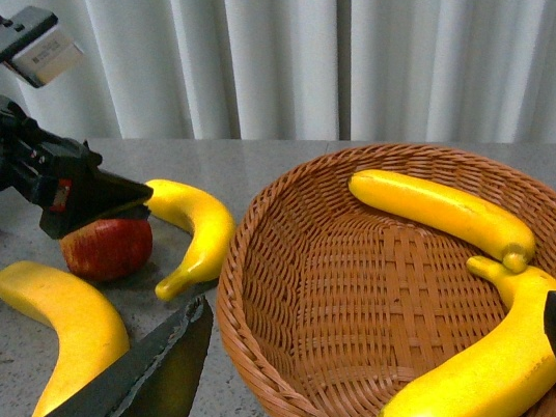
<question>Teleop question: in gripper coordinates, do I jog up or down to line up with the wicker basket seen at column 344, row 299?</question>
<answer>Down.</answer>
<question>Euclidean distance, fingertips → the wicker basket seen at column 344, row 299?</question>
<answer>About 214 mm.</answer>
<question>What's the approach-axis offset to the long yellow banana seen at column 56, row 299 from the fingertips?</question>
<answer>About 136 mm.</answer>
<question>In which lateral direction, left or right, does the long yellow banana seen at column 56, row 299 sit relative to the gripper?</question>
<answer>Left.</answer>
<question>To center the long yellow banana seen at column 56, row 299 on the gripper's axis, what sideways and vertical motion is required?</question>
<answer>197 mm to the left, 123 mm down.</answer>
